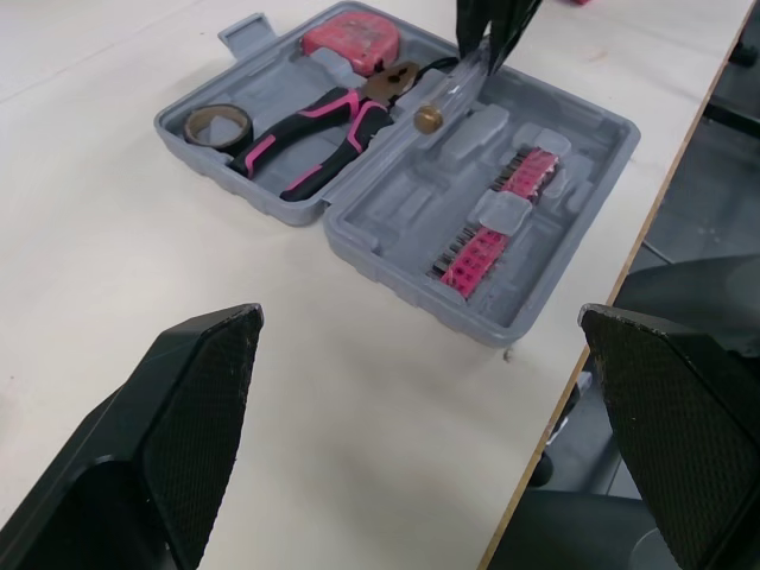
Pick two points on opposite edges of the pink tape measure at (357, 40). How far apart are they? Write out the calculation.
True size ≈ 6.5 cm
Edge pixels: (317, 26), (396, 55)
Size in pixels = √((396 − 317)² + (55 − 26)²) = 84 px
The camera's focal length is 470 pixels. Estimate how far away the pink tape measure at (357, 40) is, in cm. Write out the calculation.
Depth = focal length × true size ÷ size in pixels = 470 × 6.5 ÷ 84 = 36.4 cm
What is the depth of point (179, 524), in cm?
6.3
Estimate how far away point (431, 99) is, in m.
0.30
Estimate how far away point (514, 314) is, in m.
0.24
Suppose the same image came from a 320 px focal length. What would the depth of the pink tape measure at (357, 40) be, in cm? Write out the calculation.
Depth = focal length × true size ÷ size in pixels = 320 × 6.5 ÷ 84 = 24.8 cm
